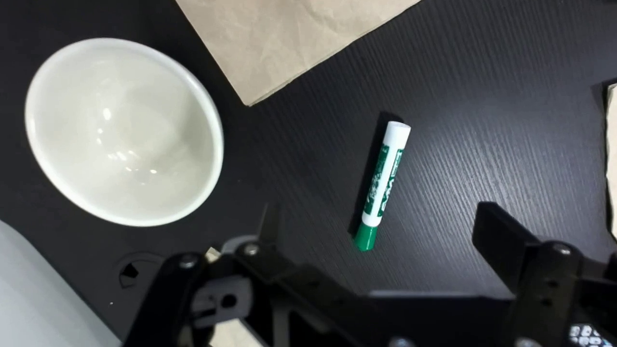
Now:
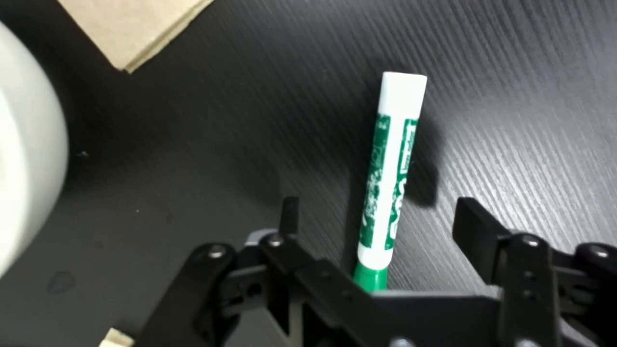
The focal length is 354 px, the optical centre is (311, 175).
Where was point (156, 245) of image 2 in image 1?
[247, 201]
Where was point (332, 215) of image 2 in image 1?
[350, 193]
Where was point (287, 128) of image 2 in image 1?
[331, 144]
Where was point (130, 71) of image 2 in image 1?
[250, 106]
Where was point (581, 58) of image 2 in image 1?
[495, 122]
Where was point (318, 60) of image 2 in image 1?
[353, 109]
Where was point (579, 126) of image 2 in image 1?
[492, 157]
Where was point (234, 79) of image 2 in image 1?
[306, 115]
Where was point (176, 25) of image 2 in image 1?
[280, 85]
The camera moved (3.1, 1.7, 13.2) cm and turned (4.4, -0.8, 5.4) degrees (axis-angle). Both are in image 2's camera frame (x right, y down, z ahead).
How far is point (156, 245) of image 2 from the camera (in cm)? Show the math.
In image 1: (247, 201)
Lens distortion: small
With the camera's turn undone = (247, 201) rotated by (-4.4, 0.8, -5.4) degrees = (256, 234)
Shift in x = 256 - 156 = 100 px
Pixels from centre = 256 - 311 = -55 px
Depth = (focal length * move right - pixels from centre * move ahead) / shift = (354 * 3.1 - (-55) * 13.2) / 100 = (1097.4 - (-726)) / 100 = 1823.4 / 100 = 18.2 cm
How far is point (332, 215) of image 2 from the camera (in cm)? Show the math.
In image 1: (350, 193)
Lens distortion: small
With the camera's turn undone = (350, 193) rotated by (-4.4, 0.8, -5.4) degrees = (358, 216)
Shift in x = 358 - 332 = 26 px
Pixels from centre = 358 - 311 = 47 px
Depth = (focal length * move right - pixels from centre * move ahead) / shift = (354 * 3.1 - 47 * 13.2) / 26 = (1097.4 - 620.4) / 26 = 477 / 26 = 18.3 cm
